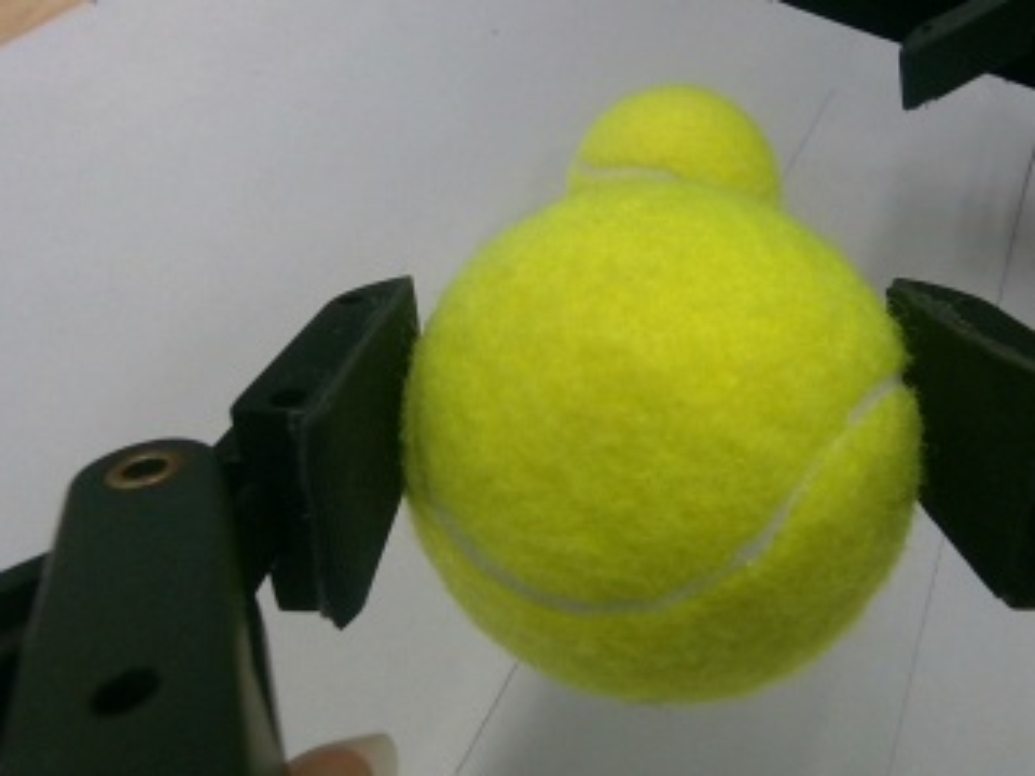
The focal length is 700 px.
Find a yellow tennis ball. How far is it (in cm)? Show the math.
Position in the image: (674, 134)
Edge pixels: (585, 134), (766, 146)
Apparent size = sqrt((766 - 585)**2 + (146 - 134)**2) = 181 px
True size ~ 5.3 cm
Depth = focal length * true size / apparent size = 700 * 5.3 / 181 = 20.5 cm
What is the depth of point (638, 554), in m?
0.079
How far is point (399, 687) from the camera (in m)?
0.168
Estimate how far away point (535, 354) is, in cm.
8.3
